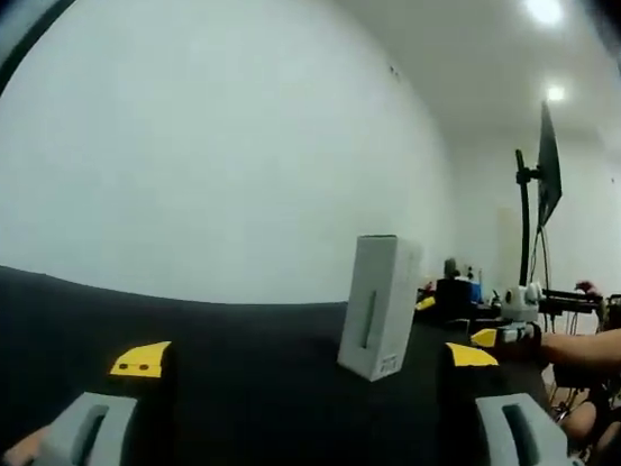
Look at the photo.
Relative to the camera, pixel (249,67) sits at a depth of 0.594 meters.
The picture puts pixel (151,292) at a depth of 0.435 meters.
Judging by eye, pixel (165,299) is 0.448 meters from the camera.
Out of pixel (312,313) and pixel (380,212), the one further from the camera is pixel (380,212).
